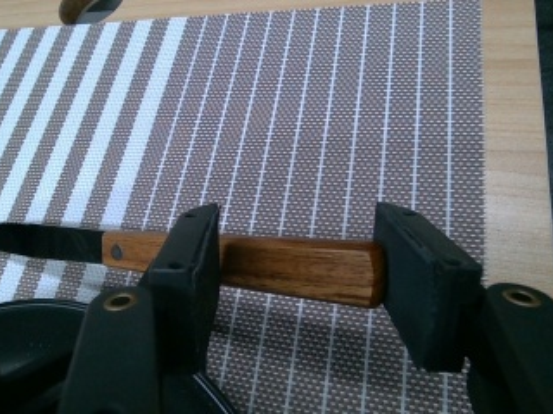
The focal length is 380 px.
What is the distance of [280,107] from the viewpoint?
0.180m

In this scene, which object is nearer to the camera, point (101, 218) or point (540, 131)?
point (540, 131)

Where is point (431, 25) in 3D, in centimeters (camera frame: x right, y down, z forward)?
(7.4, -8.7, 18.1)

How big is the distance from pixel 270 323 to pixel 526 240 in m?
0.099

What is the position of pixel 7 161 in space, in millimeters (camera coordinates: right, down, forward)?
(-150, -26, 202)

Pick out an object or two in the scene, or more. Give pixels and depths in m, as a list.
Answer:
- striped placemat [315, 111]: 0.175 m
- knife [246, 257]: 0.103 m

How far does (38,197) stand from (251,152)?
0.114 metres

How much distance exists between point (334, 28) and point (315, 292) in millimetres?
150

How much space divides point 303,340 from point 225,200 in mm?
68

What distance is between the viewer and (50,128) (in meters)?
0.205

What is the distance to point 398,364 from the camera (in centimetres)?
13.0

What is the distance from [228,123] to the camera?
0.182 meters

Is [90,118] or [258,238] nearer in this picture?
[258,238]

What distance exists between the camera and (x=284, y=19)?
0.201 meters

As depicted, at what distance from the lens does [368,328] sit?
0.136m

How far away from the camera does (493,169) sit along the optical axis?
150mm

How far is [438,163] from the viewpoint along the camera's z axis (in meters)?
0.155

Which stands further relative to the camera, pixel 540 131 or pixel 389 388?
pixel 540 131
